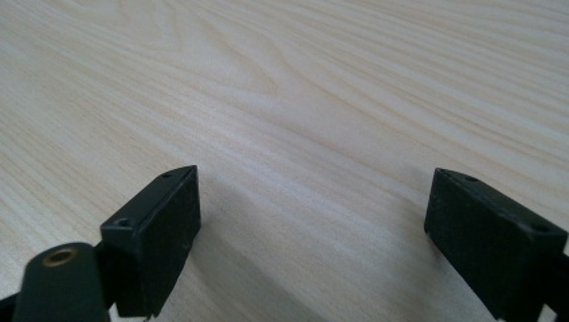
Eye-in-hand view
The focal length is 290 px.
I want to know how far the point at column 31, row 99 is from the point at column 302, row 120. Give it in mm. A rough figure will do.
The real-world distance between the point at column 31, row 99 and the point at column 302, row 120 is approximately 122 mm.
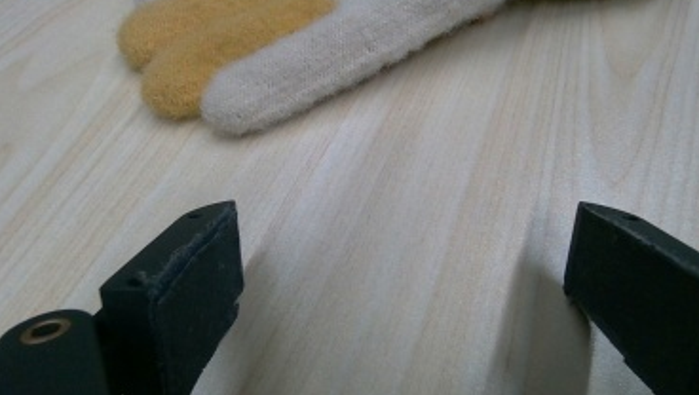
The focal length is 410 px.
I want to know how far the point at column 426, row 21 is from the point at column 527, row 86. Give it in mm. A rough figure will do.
The real-world distance between the point at column 426, row 21 and the point at column 527, row 86 is approximately 39 mm.
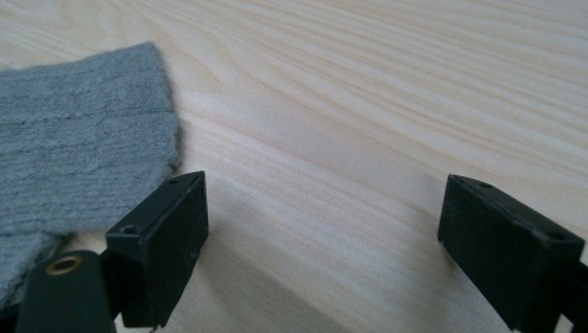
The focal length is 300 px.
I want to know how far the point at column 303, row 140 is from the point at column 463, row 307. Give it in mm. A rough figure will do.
The real-world distance between the point at column 303, row 140 and the point at column 463, row 307 is approximately 78 mm.
